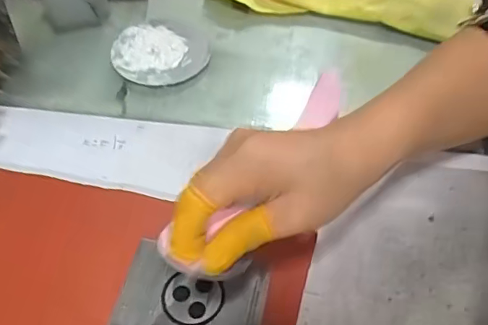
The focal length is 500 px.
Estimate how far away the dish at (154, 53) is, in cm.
44.4
